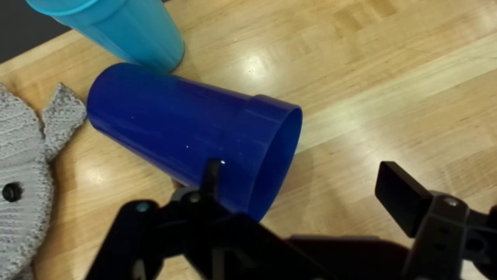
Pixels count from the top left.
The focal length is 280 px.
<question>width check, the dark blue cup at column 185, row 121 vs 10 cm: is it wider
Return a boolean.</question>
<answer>False</answer>
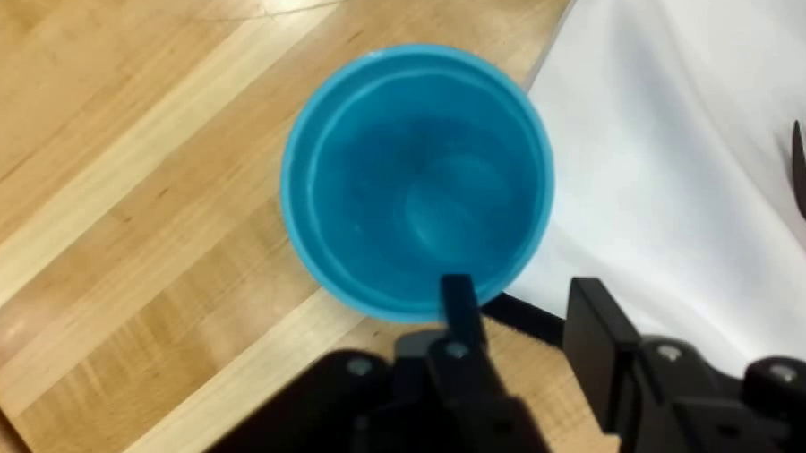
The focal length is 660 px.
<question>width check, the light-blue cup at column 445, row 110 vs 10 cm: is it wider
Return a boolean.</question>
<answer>False</answer>
